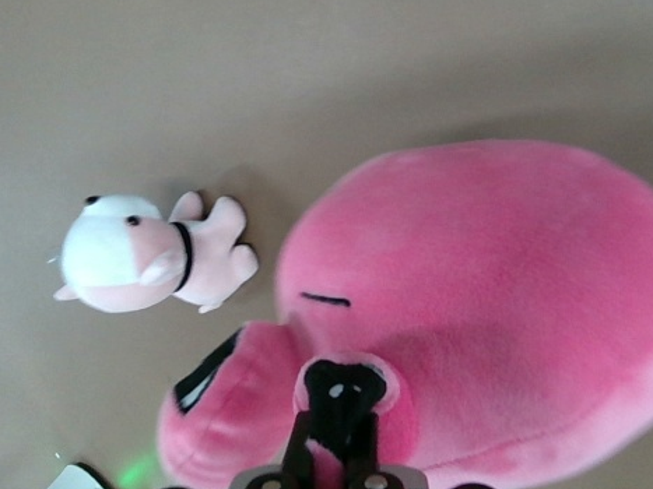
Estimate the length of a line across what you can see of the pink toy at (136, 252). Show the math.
True size ≈ 18.2 cm
Endpoints: (62, 252), (252, 252)
Size in pixels = 252 - 62 = 190 px
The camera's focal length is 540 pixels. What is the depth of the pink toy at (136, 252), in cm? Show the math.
Depth = focal length * true size / size in pixels = 540 * 18.2 / 190 = 51.7 cm
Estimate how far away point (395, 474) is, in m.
0.12
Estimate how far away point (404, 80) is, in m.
0.44
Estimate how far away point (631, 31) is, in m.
0.35
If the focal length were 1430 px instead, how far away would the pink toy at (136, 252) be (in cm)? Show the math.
Depth = focal length * true size / size in pixels = 1430 * 18.2 / 190 = 137.0 cm
